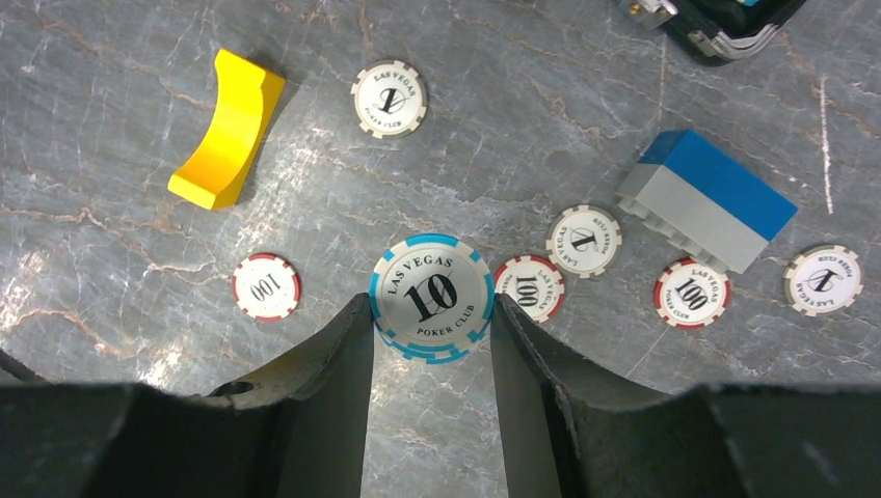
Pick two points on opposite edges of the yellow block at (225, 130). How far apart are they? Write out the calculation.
Real size: about 7.5 cm
Edges: (195, 203), (253, 64)
Apparent size = sqrt((253 - 195)^2 + (203 - 64)^2) = 151 px
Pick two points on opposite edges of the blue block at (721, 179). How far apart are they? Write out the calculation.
Real size: about 6.9 cm
Edges: (656, 139), (787, 221)
Apparent size = sqrt((787 - 656)^2 + (221 - 139)^2) = 155 px
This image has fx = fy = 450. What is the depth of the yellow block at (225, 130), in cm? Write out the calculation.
Distance = focal length * real size / apparent size = 450 * 7.5 / 151 = 22.4 cm
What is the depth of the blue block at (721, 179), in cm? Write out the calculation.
Distance = focal length * real size / apparent size = 450 * 6.9 / 155 = 20.0 cm
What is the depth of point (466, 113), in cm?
23.3
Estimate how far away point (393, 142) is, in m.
0.238
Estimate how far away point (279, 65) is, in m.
0.234
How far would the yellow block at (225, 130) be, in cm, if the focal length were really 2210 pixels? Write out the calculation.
Distance = focal length * real size / apparent size = 2210 * 7.5 / 151 = 109.8 cm
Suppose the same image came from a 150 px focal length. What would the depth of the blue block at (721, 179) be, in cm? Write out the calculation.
Distance = focal length * real size / apparent size = 150 * 6.9 / 155 = 6.7 cm
